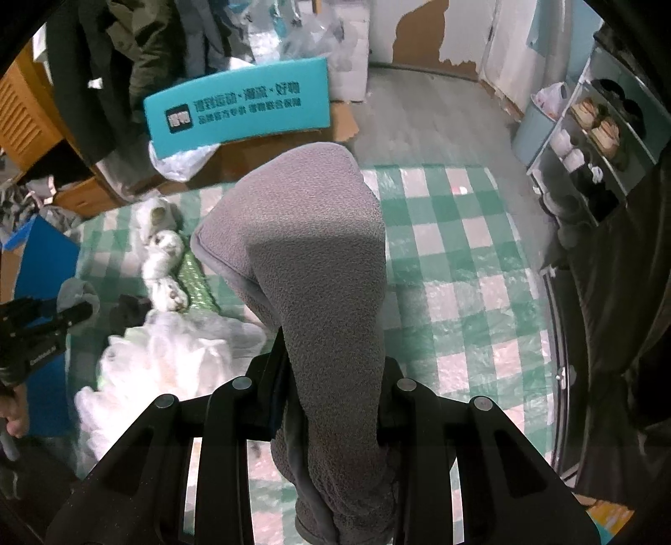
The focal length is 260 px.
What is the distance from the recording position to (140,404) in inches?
4.45

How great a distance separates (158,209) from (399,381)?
26.9 centimetres

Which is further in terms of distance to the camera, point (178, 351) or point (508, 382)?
point (508, 382)

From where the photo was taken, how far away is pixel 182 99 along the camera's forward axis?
0.329 meters

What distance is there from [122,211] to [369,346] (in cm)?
38.0

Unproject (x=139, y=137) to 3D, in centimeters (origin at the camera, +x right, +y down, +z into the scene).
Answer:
(-60.0, -43.3, 59.5)

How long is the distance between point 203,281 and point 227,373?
14.4 cm

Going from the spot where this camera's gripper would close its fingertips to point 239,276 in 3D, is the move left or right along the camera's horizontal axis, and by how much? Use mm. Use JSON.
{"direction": "left", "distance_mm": 45}

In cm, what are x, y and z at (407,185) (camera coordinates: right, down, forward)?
(9.4, -9.9, 27.6)

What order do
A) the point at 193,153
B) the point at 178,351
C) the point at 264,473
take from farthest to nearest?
the point at 193,153, the point at 264,473, the point at 178,351

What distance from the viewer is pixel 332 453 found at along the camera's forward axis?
6.7cm

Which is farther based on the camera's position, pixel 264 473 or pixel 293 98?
pixel 293 98

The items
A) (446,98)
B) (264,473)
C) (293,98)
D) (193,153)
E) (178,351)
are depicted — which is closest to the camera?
(178,351)

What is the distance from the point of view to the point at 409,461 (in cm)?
4.7

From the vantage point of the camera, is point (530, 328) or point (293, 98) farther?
point (293, 98)

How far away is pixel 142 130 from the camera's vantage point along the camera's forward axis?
1.398 feet

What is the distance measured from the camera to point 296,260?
82 millimetres

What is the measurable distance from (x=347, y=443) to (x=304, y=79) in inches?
18.32

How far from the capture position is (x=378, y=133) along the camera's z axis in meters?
0.857

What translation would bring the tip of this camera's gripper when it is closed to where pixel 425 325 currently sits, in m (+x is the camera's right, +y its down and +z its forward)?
(0.095, 0.015, 0.100)

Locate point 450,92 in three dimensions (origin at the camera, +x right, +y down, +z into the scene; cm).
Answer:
(66.6, -94.6, 101.1)

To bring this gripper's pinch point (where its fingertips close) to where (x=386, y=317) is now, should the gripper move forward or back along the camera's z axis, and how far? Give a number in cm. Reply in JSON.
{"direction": "forward", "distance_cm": 10.8}

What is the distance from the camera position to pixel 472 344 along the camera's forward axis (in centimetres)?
21.3

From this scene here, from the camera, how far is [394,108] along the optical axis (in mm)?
930

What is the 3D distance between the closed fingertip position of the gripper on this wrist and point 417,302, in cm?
14.1

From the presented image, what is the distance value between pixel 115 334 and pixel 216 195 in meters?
0.193

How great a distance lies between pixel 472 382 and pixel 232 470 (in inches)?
9.14
